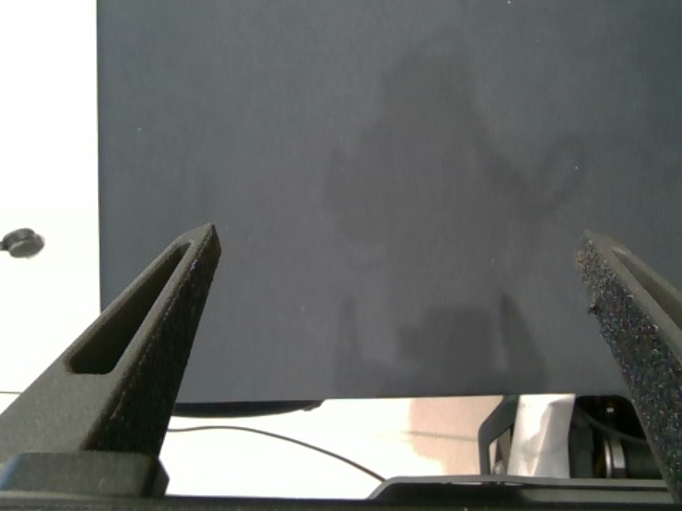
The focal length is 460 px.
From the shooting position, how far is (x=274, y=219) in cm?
33.1

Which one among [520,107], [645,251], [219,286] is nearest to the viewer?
[645,251]

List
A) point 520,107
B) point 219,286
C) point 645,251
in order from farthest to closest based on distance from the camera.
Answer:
point 219,286
point 520,107
point 645,251

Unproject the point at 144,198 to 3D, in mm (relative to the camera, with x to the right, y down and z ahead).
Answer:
(-148, -44, 354)

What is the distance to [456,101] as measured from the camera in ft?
1.014

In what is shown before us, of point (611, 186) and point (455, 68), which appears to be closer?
point (611, 186)

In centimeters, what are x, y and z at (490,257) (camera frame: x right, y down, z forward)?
(9.8, 0.1, 29.7)

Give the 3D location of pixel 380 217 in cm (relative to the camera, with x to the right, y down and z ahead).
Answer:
(2.7, -2.6, 31.5)

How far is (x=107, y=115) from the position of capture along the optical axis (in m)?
0.366

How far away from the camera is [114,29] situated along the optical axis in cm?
37.0

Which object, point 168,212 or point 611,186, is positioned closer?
point 611,186

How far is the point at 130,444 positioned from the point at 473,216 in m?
0.263

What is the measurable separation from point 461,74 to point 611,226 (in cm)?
14.0

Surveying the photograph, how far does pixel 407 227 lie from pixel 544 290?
0.319 feet

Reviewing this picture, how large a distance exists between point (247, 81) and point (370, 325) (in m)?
0.200

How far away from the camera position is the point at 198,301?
11.3 centimetres

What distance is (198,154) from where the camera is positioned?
1.139 ft

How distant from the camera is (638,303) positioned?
9.4 centimetres

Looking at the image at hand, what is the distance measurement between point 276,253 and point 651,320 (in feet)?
0.865

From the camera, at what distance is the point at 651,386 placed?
0.089m

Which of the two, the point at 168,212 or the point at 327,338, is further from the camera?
the point at 168,212

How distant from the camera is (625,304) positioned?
3.90 inches

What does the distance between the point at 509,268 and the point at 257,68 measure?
0.230 m
